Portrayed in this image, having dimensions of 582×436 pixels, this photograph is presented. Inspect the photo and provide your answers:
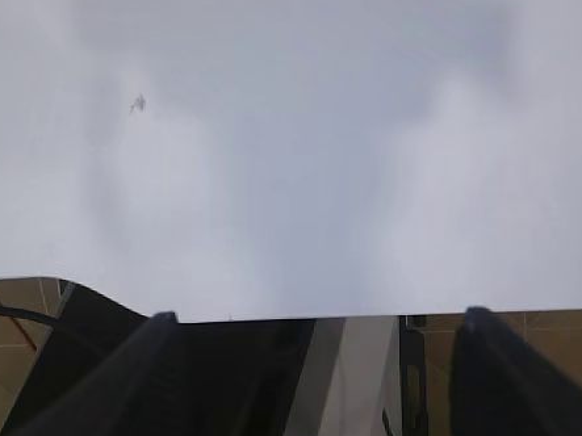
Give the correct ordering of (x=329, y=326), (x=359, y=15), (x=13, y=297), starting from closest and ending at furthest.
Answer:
(x=359, y=15)
(x=329, y=326)
(x=13, y=297)

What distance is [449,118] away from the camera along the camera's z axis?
0.793ft

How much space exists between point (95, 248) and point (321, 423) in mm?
511

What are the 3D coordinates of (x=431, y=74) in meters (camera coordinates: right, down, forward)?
(0.053, -0.054, 0.238)

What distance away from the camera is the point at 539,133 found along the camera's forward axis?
9.34 inches

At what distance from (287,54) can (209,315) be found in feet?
0.386

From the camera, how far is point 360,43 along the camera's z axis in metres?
0.240

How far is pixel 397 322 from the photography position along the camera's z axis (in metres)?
0.962

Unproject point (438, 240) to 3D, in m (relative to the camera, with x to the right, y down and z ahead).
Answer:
(0.059, 0.009, 0.256)

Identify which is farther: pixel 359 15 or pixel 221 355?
pixel 221 355

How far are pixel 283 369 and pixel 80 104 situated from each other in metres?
0.498

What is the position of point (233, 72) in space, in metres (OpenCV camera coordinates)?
(-0.023, -0.057, 0.253)

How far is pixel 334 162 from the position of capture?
10.05 inches

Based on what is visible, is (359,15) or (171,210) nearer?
(359,15)

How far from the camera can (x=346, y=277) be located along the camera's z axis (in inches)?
10.56

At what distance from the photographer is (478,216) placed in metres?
0.250

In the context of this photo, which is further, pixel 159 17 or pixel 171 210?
pixel 171 210

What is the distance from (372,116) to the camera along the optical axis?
9.73 inches

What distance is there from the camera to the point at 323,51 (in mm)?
244

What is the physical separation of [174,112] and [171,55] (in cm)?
2.2

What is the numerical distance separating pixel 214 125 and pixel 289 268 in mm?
67

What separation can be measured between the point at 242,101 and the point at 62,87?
0.076 meters

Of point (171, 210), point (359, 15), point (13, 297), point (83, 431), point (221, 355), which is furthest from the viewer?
point (13, 297)
